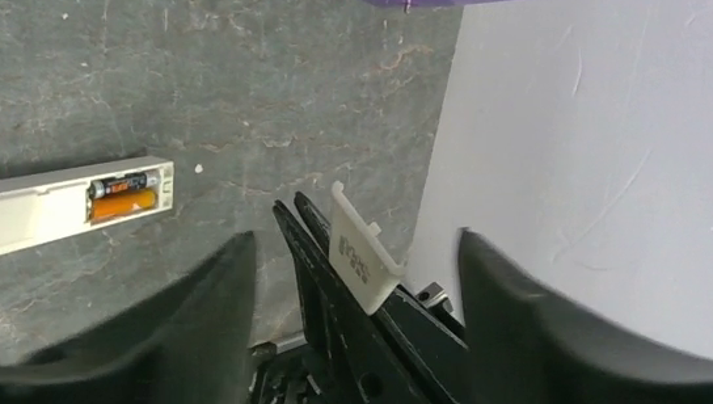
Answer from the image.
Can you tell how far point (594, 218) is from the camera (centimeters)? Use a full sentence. Along the camera's viewing axis, point (594, 218) is 77.0 centimetres out.
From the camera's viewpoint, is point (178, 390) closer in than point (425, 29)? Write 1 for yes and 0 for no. 1
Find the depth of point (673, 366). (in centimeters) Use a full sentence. The camera is separated from point (673, 366) by 6.8 centimetres.
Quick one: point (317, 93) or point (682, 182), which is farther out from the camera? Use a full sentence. Of point (682, 182) and point (317, 93), the more distant from the viewpoint is point (682, 182).
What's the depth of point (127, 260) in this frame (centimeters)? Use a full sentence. In this image, the depth of point (127, 260) is roughly 35.3 centimetres.
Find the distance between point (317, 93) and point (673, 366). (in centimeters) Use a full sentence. The actual distance between point (317, 93) and point (673, 366) is close to 45.4 centimetres.
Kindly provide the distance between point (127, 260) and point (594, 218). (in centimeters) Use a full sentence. Point (127, 260) and point (594, 218) sit about 62.7 centimetres from each other.
